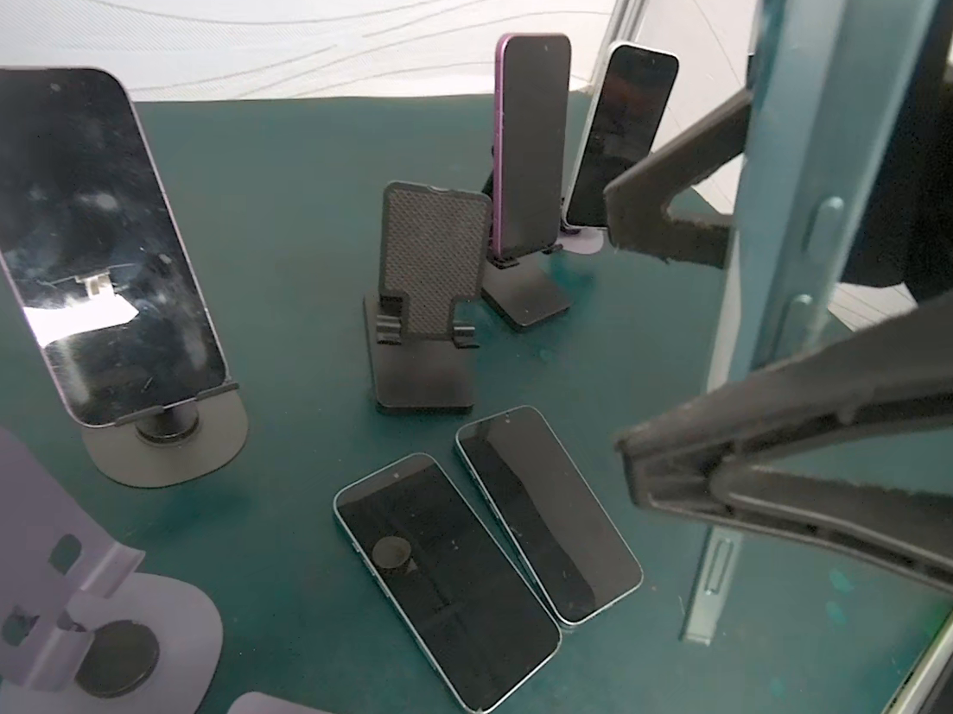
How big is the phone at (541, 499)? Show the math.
Real size ≈ 14.6 cm
Edge pixels: (491, 417), (606, 606)
Size in the image = √((606 − 491)² + (606 − 417)²) = 221 px
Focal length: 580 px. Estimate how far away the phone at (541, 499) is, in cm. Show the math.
Distance from the camera = focal length × real size ÷ size in the image = 580 × 14.6 ÷ 221 = 38.3 cm
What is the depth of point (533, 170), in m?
0.450
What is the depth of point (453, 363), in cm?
43.9
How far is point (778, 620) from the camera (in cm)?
40.3
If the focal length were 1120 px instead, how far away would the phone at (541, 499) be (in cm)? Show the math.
Distance from the camera = focal length × real size ÷ size in the image = 1120 × 14.6 ÷ 221 = 74.0 cm
